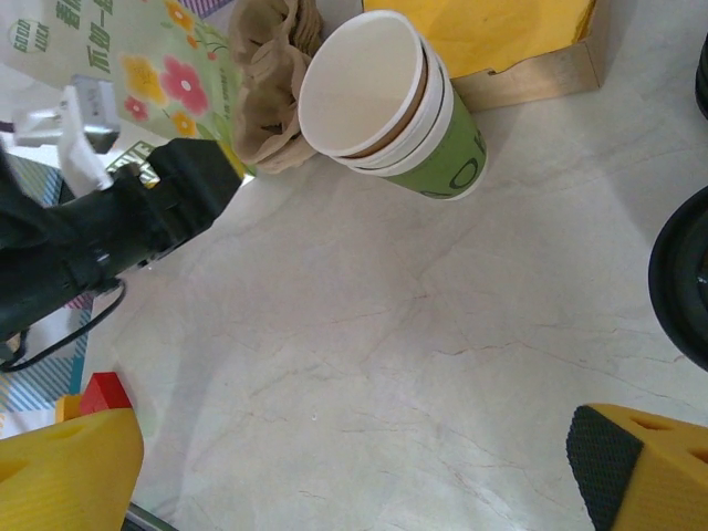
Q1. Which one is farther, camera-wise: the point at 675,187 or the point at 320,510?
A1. point at 320,510

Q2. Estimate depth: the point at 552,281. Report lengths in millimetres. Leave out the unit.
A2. 305

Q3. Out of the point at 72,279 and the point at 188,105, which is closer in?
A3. point at 72,279

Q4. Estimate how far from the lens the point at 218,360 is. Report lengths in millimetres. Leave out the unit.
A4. 511

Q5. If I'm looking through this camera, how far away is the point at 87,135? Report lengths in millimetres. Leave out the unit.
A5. 291

